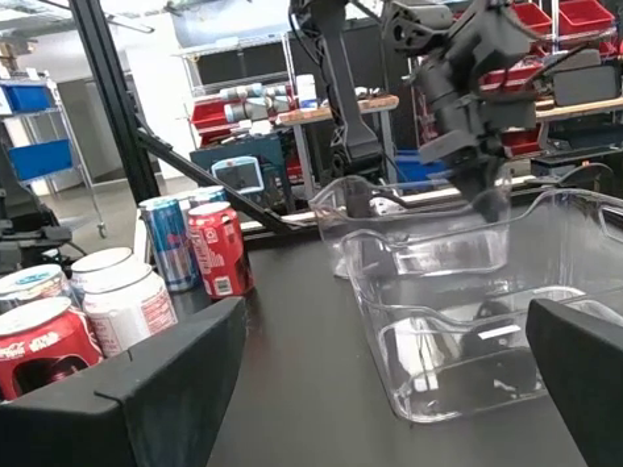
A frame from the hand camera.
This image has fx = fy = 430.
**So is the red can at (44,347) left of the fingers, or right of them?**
Left.

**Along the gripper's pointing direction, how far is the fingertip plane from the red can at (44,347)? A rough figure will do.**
15 centimeters.

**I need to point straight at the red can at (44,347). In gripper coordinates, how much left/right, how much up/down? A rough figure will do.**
22 centimeters left, 12 centimeters down.

